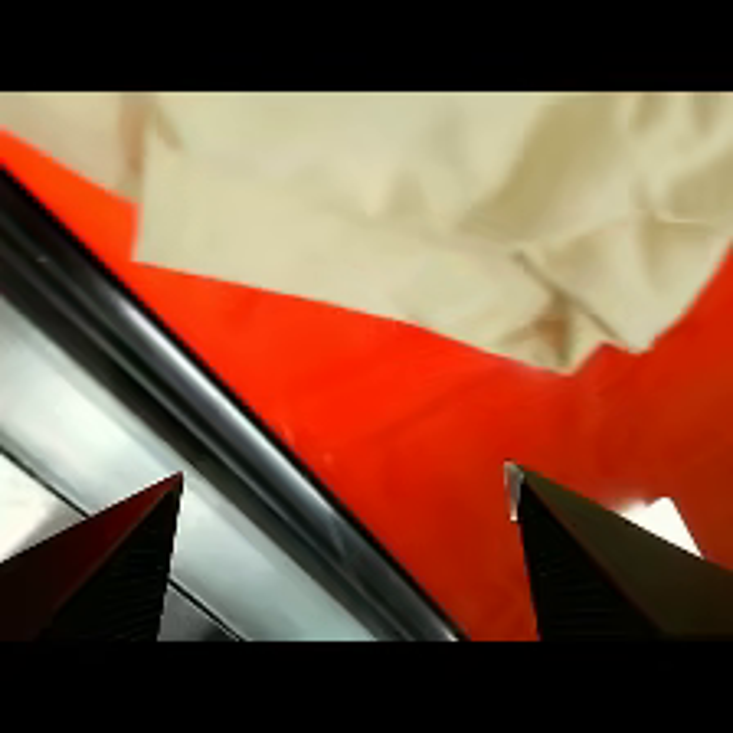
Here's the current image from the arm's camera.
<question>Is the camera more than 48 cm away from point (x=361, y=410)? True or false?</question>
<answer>False.</answer>
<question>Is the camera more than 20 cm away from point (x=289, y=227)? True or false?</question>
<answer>True.</answer>
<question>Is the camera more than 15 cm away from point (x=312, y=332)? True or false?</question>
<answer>True.</answer>
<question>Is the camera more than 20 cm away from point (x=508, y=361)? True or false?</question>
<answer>True.</answer>
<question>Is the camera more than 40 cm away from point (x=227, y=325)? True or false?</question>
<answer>False.</answer>
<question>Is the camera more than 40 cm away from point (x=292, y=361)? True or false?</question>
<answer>False.</answer>
